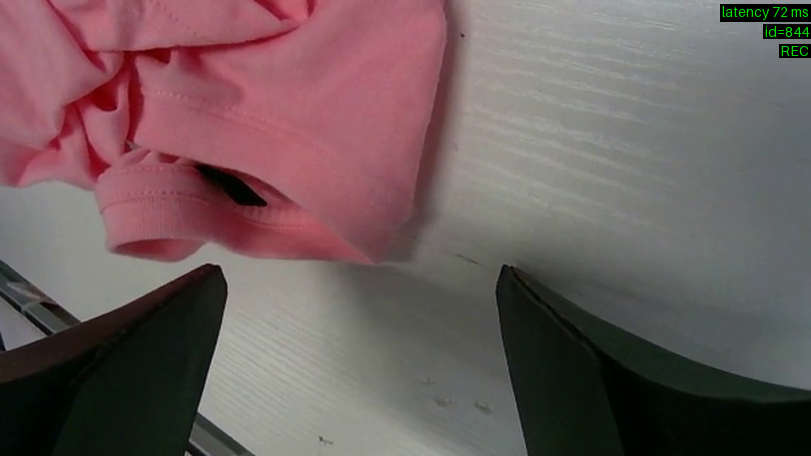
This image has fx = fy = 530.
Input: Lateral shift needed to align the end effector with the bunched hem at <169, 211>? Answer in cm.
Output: left: 5.8
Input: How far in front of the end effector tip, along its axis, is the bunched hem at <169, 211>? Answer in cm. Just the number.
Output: 1.8
